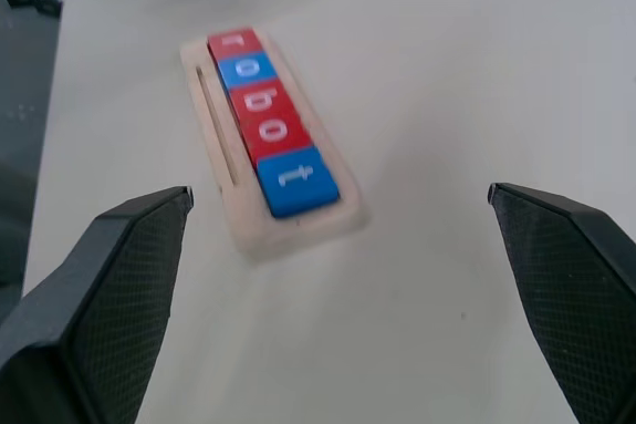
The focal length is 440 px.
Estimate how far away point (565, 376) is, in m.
0.073
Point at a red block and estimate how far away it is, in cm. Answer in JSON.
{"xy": [236, 42], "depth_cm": 30.2}
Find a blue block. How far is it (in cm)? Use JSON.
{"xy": [298, 183], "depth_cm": 21.1}
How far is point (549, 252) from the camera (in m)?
0.079
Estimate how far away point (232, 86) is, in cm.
26.7
